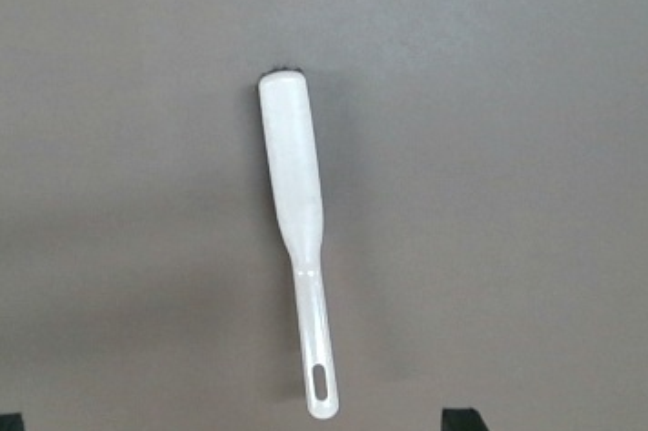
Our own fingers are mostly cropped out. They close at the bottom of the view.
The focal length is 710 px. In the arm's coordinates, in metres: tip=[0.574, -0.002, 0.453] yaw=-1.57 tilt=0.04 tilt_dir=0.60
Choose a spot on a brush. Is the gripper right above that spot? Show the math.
Brush: pixel (297, 204)
Where the gripper would land: (274, 197)
Offset right in the image ~ 0.019 m
Offset up in the image ~ -0.005 m
Image right, in the arm's axes = (cos(yaw), sin(yaw)) = (cos(-1.57), sin(-1.57)) = (0.001, -1.000)
Image up, in the arm's axes = (-sin(yaw), cos(yaw)) = (1.000, 0.001)
Move = offset right * image right + offset up * image up = 0.019 * (0.001, -1.000) + (-0.005) * (1.000, 0.001) = (-0.005, -0.019) m
Target = tip + move = (0.574, -0.002) + (-0.005, -0.019) = (0.569, -0.021) m
Distance to move = sqrt((-0.005)**2 + (-0.019)**2) = 0.01965 m
Lined up (within 0.02 m)? 0.01965 < 0.02, so yes
